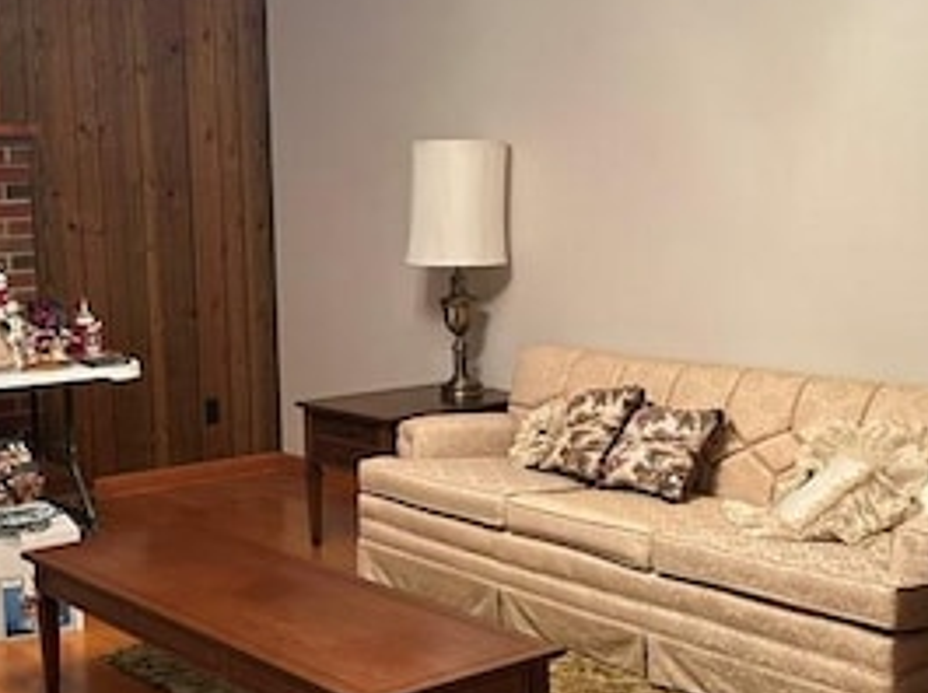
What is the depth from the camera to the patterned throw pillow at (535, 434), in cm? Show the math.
Edge pixels: (550, 400), (527, 468)
Physical size parallel to the image plane ≈ 22.6 cm
Size in the image = sqrt((550 - 527)^2 + (468 - 400)^2) = 72 px
Focal length ≈ 1570 px
Depth = focal length * physical size / size in the image = 1570 * 22.6 / 72 = 492.8 cm
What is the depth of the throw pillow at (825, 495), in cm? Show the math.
Edge pixels: (781, 529), (861, 458)
Physical size parallel to the image plane ≈ 26.7 cm
Size in the image = sqrt((861 - 781)^2 + (529 - 458)^2) = 107 px
Depth = focal length * physical size / size in the image = 1570 * 26.7 / 107 = 391.8 cm
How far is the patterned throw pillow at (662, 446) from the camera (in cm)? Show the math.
Edge pixels: (616, 438), (713, 460)
Physical size parallel to the image plane ≈ 28.5 cm
Size in the image = sqrt((713 - 616)^2 + (460 - 438)^2) = 99 px
Depth = focal length * physical size / size in the image = 1570 * 28.5 / 99 = 452.0 cm
